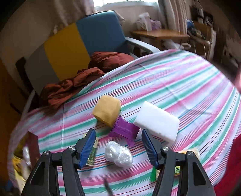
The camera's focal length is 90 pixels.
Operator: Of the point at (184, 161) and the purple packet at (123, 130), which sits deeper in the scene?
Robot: The purple packet at (123, 130)
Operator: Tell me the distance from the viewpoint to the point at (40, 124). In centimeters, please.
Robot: 30.2 cm
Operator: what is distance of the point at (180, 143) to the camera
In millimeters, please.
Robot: 156 mm
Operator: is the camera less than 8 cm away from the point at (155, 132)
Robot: No
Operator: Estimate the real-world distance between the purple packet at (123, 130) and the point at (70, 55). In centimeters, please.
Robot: 82.3 cm
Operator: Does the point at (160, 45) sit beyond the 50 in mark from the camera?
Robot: No
